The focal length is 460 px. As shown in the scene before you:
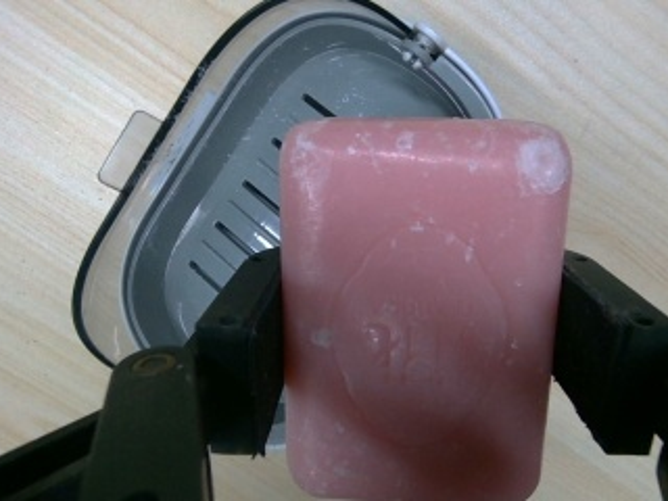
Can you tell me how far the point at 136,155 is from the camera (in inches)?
7.11

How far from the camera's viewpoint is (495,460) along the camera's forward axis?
77mm

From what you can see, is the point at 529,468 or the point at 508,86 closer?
the point at 529,468

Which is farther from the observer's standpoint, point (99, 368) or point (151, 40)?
point (99, 368)

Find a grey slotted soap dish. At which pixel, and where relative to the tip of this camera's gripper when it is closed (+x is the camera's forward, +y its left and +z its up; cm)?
(236,220), offset (3.6, 4.9, 1.6)

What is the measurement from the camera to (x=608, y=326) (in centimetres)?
6.8

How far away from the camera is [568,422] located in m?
0.186

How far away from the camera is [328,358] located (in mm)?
78

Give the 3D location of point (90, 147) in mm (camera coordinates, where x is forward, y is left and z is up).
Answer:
(182, 92, 40)

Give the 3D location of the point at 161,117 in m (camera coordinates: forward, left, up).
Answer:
(0.176, 0.064, 0.050)

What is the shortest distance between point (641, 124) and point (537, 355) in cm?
13.2

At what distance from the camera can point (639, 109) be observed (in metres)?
0.157

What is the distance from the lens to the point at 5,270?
0.646 ft

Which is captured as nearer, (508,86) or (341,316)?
(341,316)

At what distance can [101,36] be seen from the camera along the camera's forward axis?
0.172 m

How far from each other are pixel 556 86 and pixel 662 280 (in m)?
0.088

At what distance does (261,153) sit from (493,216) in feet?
0.298

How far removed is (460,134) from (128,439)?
6.2 centimetres
